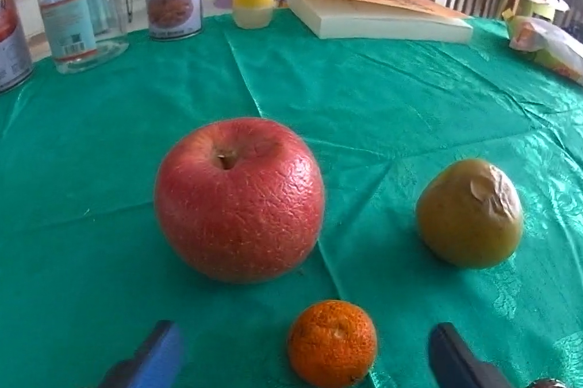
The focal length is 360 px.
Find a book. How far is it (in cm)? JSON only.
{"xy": [378, 20], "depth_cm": 32.8}
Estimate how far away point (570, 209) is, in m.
0.193
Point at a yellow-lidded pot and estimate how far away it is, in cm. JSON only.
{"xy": [254, 4], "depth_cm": 32.2}
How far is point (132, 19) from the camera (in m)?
1.807
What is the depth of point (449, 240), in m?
0.139
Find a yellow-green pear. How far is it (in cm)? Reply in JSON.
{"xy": [470, 213], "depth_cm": 13.0}
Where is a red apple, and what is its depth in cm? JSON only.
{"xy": [240, 201], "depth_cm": 10.7}
